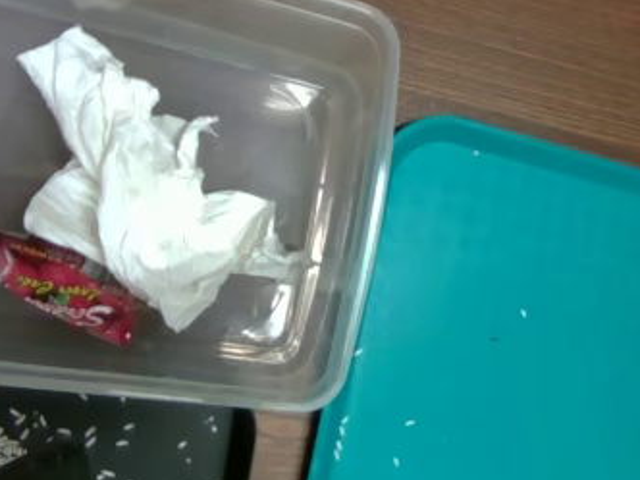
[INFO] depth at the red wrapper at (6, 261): 0.318 metres.
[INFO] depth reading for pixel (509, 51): 0.407 metres.
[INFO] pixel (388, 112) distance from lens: 0.286 metres.
